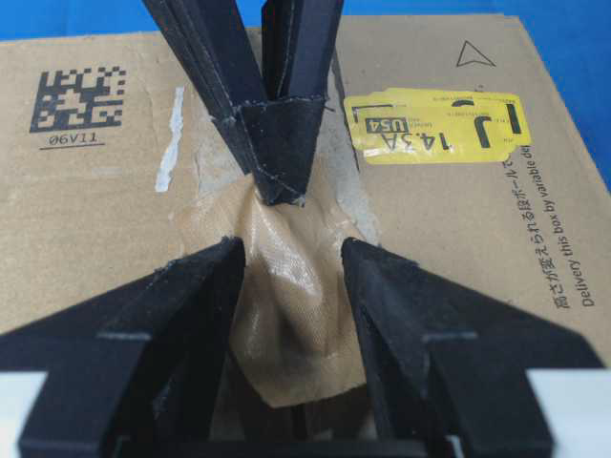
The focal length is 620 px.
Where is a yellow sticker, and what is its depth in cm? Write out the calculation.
Position in the image: (434, 125)
Edges: (348, 126), (528, 126)
Apparent span = 528 - 348 = 180 px
True span ≈ 6.3 cm
Depth = focal length × true span / apparent span = 620 × 6.3 / 180 = 21.7 cm
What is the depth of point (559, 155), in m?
0.205
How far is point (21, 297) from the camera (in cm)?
17.5
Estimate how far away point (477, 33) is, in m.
0.237
